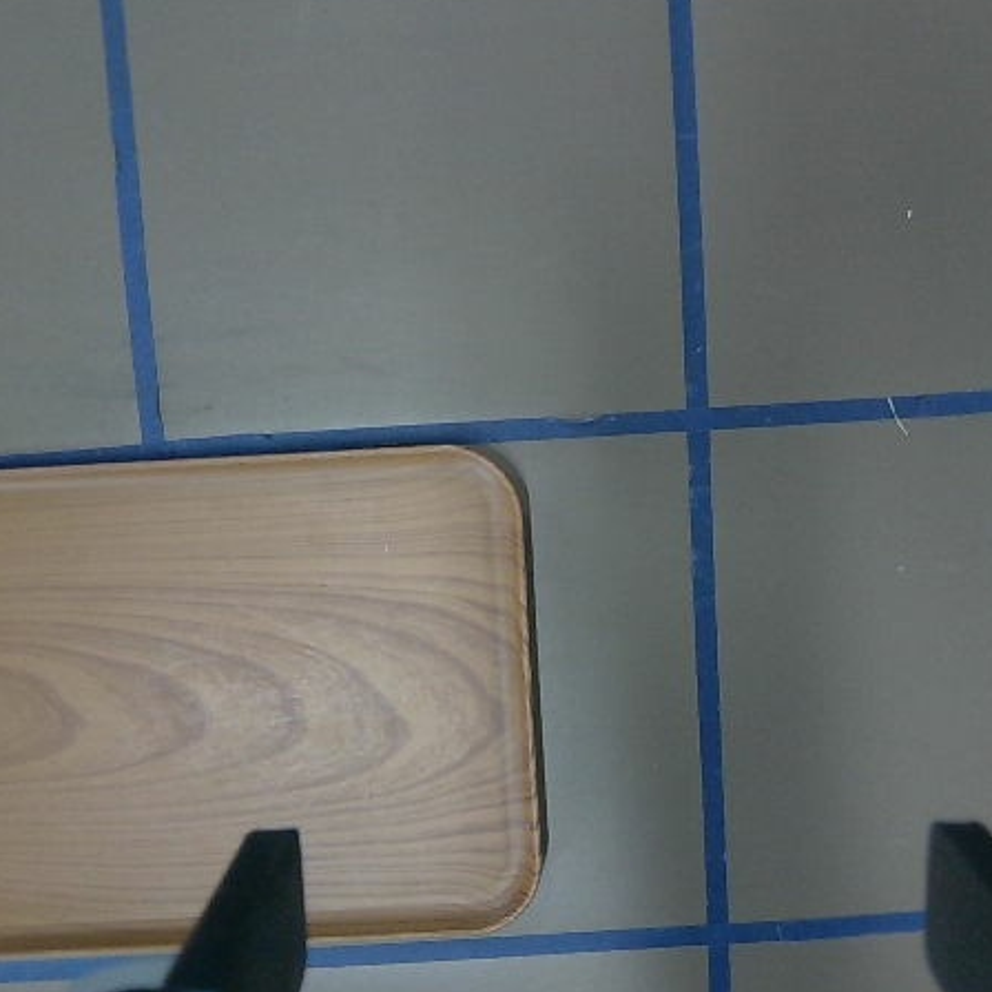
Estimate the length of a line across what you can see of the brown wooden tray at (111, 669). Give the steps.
Physical size ≈ 20.9 cm
Edge pixels: (171, 464), (195, 913)
Apparent size = √((195 − 171)² + (913 − 464)²) = 450 px
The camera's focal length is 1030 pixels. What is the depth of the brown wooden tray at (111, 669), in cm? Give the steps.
Depth = focal length × physical size / apparent size = 1030 × 20.9 / 450 = 47.8 cm
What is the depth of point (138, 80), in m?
0.44
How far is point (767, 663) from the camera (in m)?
0.47
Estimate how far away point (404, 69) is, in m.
0.44
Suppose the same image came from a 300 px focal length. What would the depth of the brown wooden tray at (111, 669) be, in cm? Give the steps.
Depth = focal length × physical size / apparent size = 300 × 20.9 / 450 = 13.9 cm
